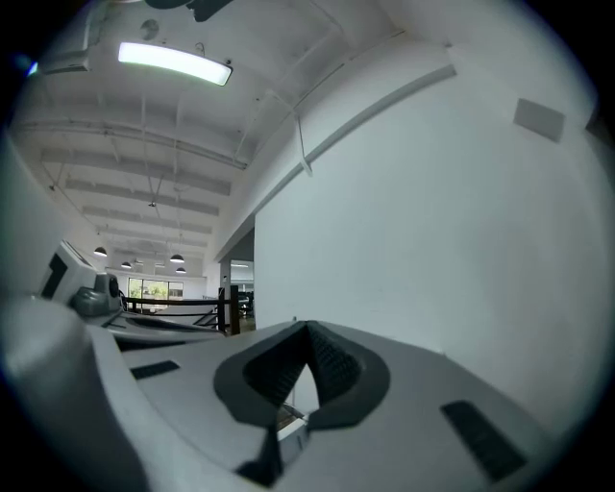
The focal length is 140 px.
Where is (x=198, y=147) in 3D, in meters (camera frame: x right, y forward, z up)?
(-1.829, 1.778, 1.692)

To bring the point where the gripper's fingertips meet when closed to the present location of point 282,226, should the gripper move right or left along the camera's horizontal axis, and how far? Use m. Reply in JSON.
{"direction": "left", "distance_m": 0.226}

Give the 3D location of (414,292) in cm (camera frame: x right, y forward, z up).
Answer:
(41.4, 48.1, -17.0)

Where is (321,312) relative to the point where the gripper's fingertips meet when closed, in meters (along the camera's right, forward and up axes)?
(0.083, 0.705, -0.322)

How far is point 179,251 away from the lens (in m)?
5.273

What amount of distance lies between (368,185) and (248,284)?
517.2 cm

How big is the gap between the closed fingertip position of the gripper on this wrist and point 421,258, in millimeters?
582

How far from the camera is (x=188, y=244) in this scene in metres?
5.424

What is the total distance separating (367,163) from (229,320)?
3078 millimetres

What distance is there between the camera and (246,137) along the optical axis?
6.193 ft

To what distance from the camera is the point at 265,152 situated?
1794 millimetres

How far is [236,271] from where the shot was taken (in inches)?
187.50

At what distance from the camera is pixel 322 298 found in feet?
2.699

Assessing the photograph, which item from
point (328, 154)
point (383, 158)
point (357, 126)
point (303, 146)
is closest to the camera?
point (383, 158)

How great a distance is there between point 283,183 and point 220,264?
4.143 m

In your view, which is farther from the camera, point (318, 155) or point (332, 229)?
point (318, 155)

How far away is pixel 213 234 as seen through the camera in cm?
428.8

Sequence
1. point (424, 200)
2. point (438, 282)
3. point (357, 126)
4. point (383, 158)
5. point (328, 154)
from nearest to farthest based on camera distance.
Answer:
point (438, 282) < point (424, 200) < point (383, 158) < point (357, 126) < point (328, 154)

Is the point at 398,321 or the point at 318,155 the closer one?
the point at 398,321

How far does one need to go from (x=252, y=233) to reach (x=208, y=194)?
230.3 cm

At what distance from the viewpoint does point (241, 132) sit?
185.3 centimetres

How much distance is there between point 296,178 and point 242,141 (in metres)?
1.463

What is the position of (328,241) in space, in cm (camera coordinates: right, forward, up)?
(11.6, 84.7, 4.3)

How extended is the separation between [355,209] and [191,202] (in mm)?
4859

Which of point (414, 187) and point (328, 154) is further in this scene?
point (328, 154)

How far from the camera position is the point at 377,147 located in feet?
2.175

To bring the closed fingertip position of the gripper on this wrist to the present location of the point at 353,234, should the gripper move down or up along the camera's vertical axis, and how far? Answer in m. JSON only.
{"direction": "up", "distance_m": 0.126}
